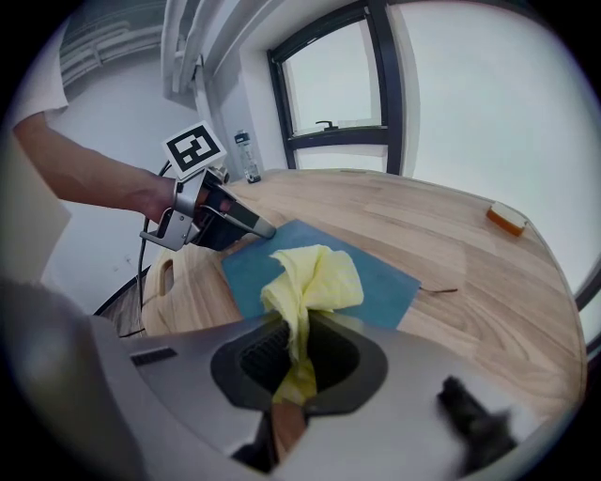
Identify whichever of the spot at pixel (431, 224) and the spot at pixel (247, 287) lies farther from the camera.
the spot at pixel (431, 224)

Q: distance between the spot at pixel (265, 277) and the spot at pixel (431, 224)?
0.277 metres

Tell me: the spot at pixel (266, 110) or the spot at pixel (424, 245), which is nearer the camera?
the spot at pixel (424, 245)

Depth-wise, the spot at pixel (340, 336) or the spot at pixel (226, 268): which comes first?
the spot at pixel (340, 336)

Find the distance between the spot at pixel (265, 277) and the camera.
0.155 metres

